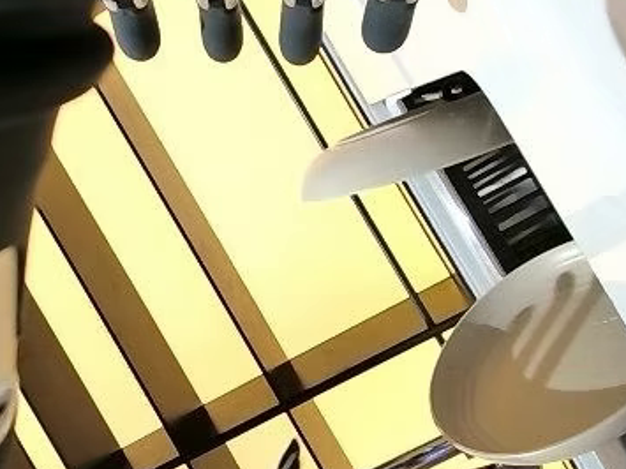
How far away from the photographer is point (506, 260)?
675 millimetres

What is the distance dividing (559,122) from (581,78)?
2.1 centimetres

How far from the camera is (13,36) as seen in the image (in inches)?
2.02

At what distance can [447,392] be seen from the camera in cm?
47.4

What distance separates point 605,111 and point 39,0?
0.379ft

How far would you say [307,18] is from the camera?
0.173 metres

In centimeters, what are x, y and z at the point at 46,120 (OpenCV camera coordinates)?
(-3.0, -1.3, 5.8)

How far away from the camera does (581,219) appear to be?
167mm

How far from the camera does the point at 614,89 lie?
0.389 feet

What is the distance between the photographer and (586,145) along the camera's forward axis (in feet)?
0.467

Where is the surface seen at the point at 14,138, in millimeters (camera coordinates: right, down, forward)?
(-32, -10, 55)

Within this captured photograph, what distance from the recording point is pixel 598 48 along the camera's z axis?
11.5 cm

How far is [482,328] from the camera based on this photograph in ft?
1.730

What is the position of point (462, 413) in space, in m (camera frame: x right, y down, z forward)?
(0.109, 0.132, 0.451)
